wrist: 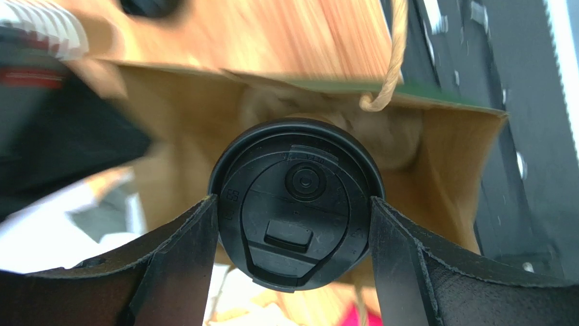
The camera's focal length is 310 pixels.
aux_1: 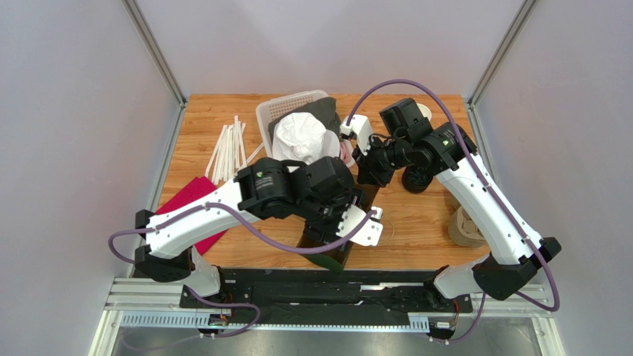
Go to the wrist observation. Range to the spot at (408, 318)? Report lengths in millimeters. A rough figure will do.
Approximately 91 millimeters

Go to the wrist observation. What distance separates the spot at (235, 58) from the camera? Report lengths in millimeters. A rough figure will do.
Approximately 475 millimeters

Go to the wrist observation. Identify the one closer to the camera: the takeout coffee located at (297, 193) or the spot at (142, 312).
The spot at (142, 312)

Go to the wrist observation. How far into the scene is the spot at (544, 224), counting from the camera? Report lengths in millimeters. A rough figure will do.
Approximately 373 millimeters

